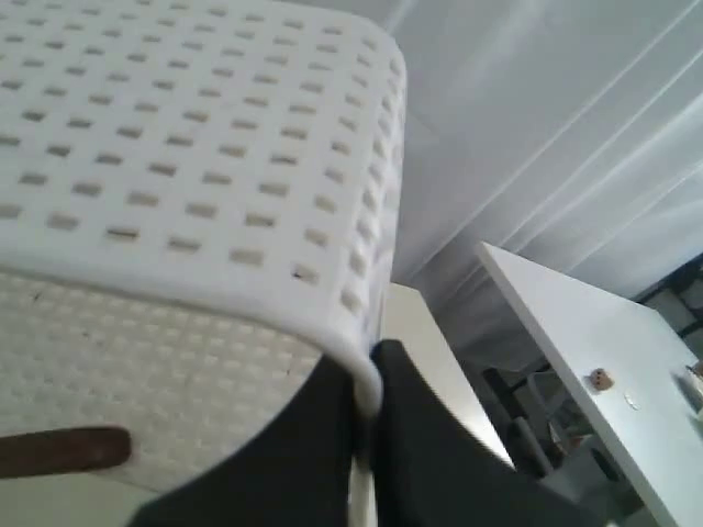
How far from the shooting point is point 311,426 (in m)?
0.080

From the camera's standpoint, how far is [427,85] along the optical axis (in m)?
0.827

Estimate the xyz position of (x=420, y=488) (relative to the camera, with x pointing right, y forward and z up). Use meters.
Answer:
(0.008, 0.063, -0.028)

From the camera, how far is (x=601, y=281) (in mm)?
1575

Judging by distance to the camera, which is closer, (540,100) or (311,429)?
(311,429)

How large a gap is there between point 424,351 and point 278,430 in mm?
515

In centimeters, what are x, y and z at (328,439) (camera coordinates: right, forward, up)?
(-0.3, 7.6, -2.8)

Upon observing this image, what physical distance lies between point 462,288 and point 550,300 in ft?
1.134

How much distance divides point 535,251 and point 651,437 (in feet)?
1.853

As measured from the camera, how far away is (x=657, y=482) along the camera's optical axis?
0.707m

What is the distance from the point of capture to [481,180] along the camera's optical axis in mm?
1032

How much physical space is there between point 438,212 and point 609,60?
0.386 metres

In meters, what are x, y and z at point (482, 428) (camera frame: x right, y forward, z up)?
(0.135, 0.553, -0.190)

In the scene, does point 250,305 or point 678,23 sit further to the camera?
point 678,23

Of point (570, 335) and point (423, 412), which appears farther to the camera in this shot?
point (570, 335)

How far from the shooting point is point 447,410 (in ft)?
0.285

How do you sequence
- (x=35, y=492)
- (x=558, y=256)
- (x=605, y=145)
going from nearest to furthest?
(x=35, y=492)
(x=605, y=145)
(x=558, y=256)

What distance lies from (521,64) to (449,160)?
0.637 feet

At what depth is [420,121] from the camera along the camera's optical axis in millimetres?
874

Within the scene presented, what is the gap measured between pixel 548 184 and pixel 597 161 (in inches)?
4.51

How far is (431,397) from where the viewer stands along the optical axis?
9.0cm

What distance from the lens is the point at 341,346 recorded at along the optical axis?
80 mm

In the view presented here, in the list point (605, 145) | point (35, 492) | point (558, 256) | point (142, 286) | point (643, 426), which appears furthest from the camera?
point (558, 256)
